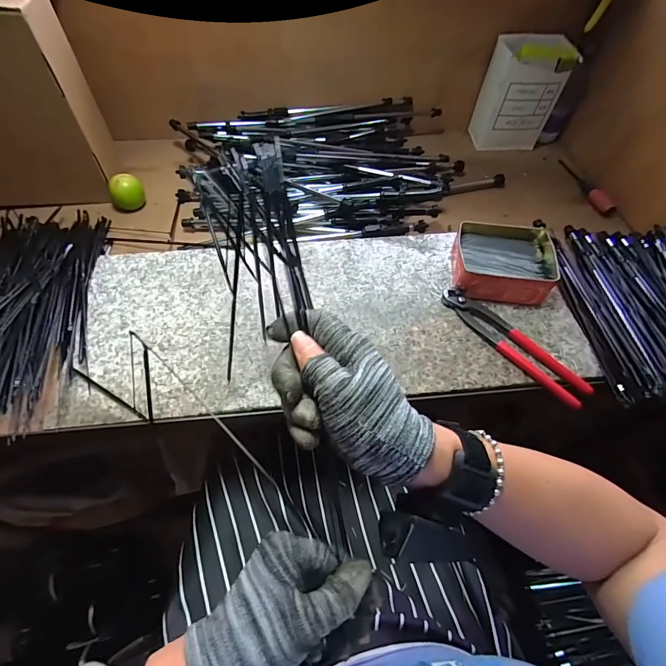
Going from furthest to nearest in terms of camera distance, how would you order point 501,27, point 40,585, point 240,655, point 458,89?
1. point 40,585
2. point 458,89
3. point 501,27
4. point 240,655

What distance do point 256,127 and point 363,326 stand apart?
17.37 inches

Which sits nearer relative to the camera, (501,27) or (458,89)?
(501,27)

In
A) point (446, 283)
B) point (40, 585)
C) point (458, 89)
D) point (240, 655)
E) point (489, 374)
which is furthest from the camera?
point (40, 585)

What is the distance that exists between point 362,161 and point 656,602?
0.635m

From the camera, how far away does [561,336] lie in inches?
18.50

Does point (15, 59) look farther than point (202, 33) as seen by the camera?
No

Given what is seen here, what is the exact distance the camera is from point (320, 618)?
0.723 feet

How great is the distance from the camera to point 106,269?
52.3 cm

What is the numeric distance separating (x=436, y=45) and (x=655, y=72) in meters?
0.338

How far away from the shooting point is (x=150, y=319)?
476 mm

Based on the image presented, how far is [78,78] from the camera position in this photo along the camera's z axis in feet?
1.736

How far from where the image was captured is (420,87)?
2.353 ft

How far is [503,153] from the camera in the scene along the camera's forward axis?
72.5 cm

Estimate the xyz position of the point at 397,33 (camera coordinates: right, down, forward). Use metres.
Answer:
(0.118, -0.546, 0.680)

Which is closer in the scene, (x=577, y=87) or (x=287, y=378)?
(x=287, y=378)

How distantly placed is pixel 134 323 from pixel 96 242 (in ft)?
0.612

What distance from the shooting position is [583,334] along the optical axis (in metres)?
0.470

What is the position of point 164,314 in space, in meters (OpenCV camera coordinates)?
(-0.217, -0.024, 0.480)

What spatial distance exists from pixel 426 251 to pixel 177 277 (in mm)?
357

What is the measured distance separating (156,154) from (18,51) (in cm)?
25.9

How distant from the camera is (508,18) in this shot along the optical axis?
0.629m

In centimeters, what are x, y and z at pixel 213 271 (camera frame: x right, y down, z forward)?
(-16.7, -8.6, 52.1)
